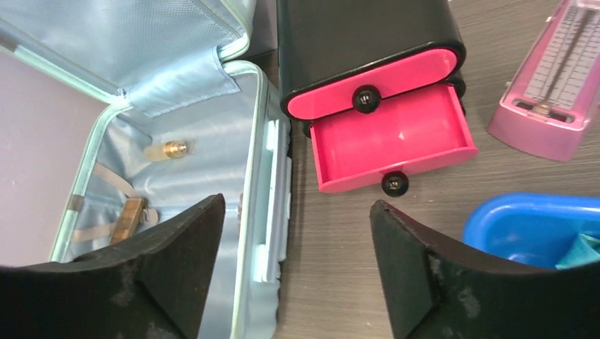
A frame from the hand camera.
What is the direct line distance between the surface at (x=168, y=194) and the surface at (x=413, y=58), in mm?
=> roughly 519mm
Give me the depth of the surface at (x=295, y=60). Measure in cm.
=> 33.7cm.
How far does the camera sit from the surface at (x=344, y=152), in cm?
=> 38.2cm, roughly.
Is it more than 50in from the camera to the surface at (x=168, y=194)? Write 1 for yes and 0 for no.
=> 0
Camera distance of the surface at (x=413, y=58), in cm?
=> The camera is 28.3cm from the surface at (x=413, y=58).
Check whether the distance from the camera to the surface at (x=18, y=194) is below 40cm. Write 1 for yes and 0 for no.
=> 0
